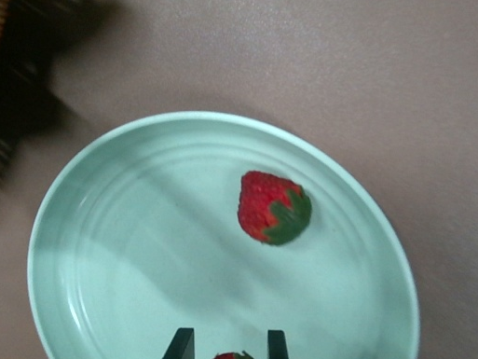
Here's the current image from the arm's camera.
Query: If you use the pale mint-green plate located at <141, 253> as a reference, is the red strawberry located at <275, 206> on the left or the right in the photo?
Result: right
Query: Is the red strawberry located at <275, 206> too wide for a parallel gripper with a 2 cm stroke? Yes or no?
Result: yes
